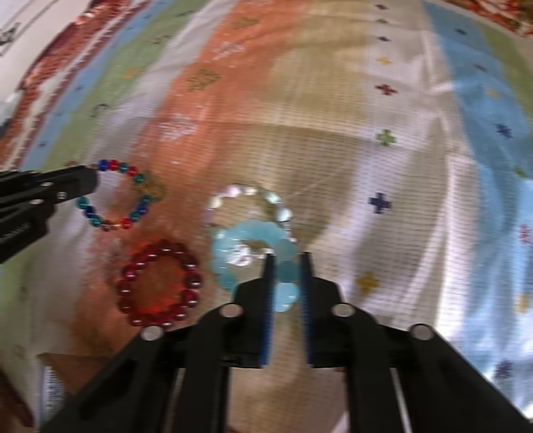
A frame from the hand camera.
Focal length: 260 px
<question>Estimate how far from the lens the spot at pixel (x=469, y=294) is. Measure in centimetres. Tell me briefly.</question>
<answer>The spot at pixel (x=469, y=294) sits about 13.1cm away.</answer>
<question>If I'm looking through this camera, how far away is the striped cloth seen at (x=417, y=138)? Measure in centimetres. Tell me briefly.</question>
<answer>17.6cm.</answer>
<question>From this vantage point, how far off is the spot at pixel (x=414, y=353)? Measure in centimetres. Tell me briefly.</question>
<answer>Maybe 5.4cm.</answer>
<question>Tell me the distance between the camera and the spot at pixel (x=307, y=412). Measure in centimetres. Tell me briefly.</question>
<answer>I'd say 12.5cm.</answer>
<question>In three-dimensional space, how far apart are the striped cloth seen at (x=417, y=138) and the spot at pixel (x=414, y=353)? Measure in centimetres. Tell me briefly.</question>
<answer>approx 18.0cm</answer>
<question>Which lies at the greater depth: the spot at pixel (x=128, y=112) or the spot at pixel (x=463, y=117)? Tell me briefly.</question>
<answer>The spot at pixel (x=128, y=112) is deeper.</answer>
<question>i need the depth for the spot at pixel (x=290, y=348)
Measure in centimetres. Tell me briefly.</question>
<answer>Around 14.6cm.</answer>
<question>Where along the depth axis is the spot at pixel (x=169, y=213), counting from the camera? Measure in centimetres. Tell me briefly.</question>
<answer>The spot at pixel (x=169, y=213) sits about 19.6cm away.</answer>
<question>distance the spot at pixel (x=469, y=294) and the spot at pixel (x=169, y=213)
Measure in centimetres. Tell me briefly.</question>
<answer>Roughly 23.5cm.</answer>
